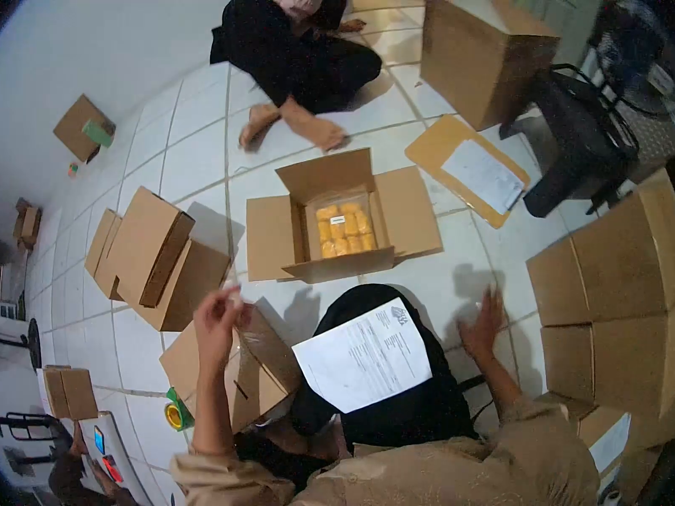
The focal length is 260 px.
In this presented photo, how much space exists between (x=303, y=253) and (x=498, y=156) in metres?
0.607

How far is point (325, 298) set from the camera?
59.0cm

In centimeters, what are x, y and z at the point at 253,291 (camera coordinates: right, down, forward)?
(-20.5, 9.5, 60.8)

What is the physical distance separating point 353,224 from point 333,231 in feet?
0.157

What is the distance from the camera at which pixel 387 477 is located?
0.666 ft

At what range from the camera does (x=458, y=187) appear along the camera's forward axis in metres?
0.612

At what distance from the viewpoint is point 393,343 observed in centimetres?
38.7

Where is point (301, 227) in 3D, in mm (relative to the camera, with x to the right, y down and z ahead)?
(-88, -61, 631)

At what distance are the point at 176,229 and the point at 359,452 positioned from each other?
535 mm

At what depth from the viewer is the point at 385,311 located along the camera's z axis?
0.410 metres

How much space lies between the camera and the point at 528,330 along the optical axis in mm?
473

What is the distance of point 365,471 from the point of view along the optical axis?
0.757ft

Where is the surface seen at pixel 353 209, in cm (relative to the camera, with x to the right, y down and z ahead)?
(3.7, -10.1, 59.4)

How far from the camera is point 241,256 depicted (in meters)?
0.647

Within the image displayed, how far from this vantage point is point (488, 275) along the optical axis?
1.795 feet

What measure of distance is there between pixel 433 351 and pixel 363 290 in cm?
19.2
